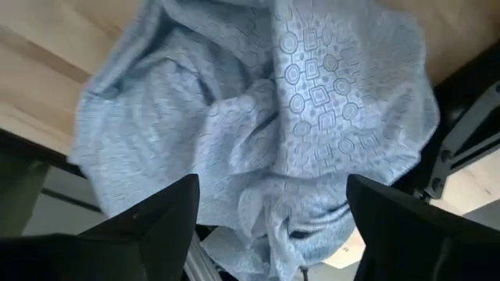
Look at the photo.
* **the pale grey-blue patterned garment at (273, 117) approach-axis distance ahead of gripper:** 2 in.
